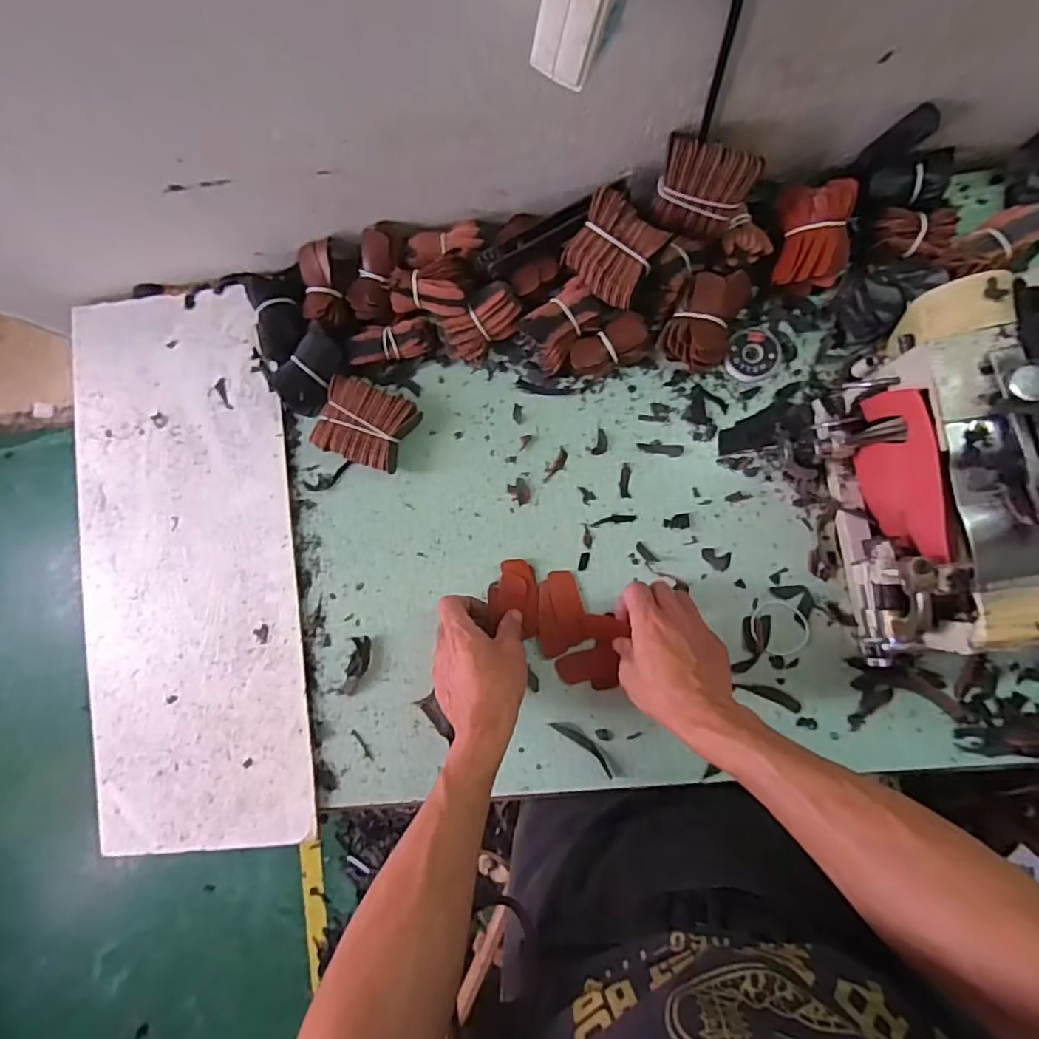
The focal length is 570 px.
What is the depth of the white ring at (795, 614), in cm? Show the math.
Edges: (752, 618), (807, 619)
True size ≈ 5.1 cm
Apparent size = √((807 - 752)² + (619 - 618)²) = 55 px
Depth = focal length · true size / apparent size = 570 · 5.1 / 55 = 52.9 cm
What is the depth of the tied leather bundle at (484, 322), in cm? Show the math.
Edges: (445, 350), (517, 297)
True size ≈ 8.8 cm
Apparent size = √((517 - 445)² + (350 - 297)²) = 89 px
Depth = focal length · true size / apparent size = 570 · 8.8 / 89 = 56.4 cm
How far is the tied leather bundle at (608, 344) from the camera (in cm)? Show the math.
Edges: (571, 374), (647, 325)
True size ≈ 8.7 cm
Apparent size = √((647 - 571)² + (374 - 325)²) = 90 px
Depth = focal length · true size / apparent size = 570 · 8.7 / 90 = 55.1 cm
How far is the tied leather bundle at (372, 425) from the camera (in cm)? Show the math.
Edges: (331, 383), (419, 421)
True size ≈ 9.5 cm
Apparent size = √((419 - 331)² + (421 - 383)²) = 96 px
Depth = focal length · true size / apparent size = 570 · 9.5 / 96 = 56.4 cm
